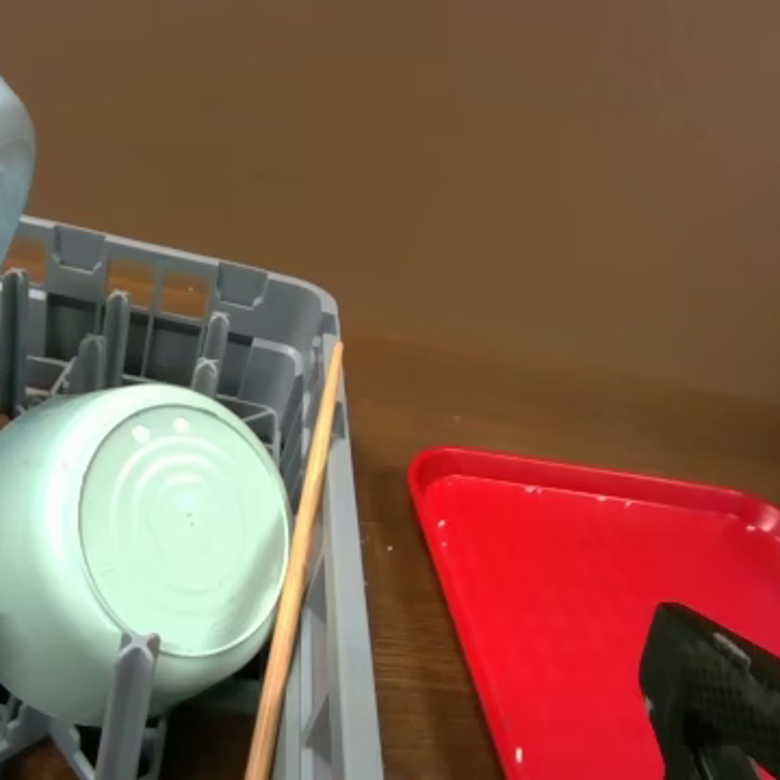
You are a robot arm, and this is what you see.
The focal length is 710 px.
How much do the fingers need to go left or right to get in line with the bowl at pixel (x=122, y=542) in millimetres? Reply in plain English.

Just about 54 millimeters left.

Along the approach direction, how far is the bowl past the fingertips in millimetres? Reply in plain English.

It's 94 millimeters.

